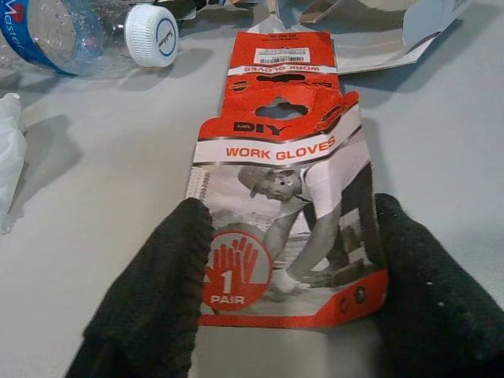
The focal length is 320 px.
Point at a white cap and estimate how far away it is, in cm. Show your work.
Location: (153, 35)
Edge pixels: (124, 35), (178, 35)
Size in pixels = 178 - 124 = 54 px
Real size ≈ 2.8 cm
Distance from the camera = focal length * real size / size in pixels = 320 * 2.8 / 54 = 16.6 cm
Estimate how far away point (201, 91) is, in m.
0.16
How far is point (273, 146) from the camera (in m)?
0.12
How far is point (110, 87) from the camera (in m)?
0.18
